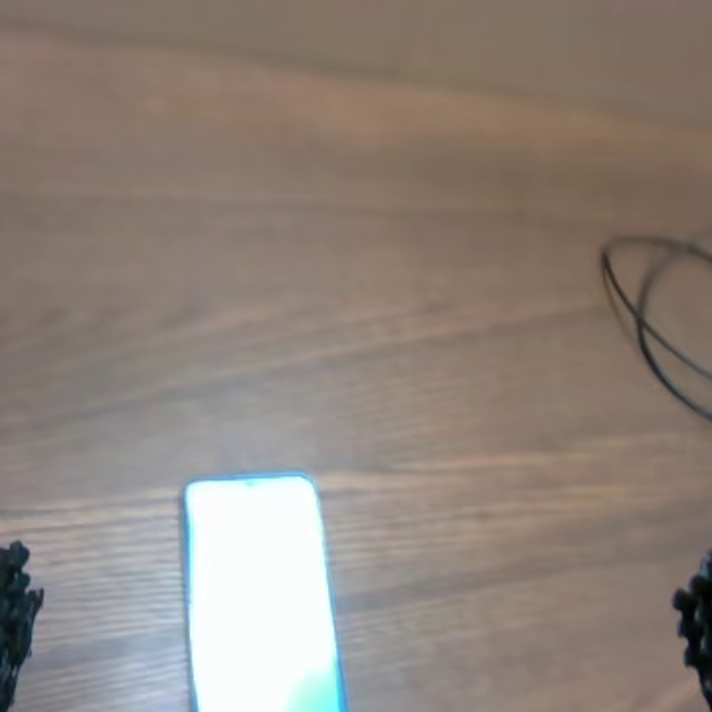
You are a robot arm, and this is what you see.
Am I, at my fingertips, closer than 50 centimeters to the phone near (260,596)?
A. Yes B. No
A.
